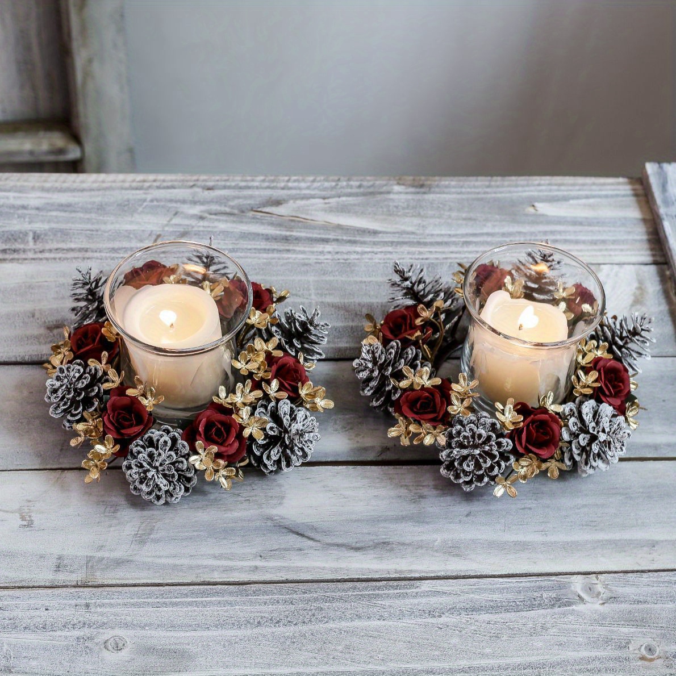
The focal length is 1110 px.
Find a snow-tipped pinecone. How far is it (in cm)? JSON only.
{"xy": [159, 466], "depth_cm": 57.5}
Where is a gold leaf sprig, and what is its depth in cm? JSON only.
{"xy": [216, 466], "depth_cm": 57.7}
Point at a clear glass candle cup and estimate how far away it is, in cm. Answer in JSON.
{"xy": [186, 317], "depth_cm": 60.0}
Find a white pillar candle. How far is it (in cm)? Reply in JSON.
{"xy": [174, 331], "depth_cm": 59.2}
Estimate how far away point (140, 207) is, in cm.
73.6
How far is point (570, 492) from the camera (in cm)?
60.7
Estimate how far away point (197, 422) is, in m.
0.583
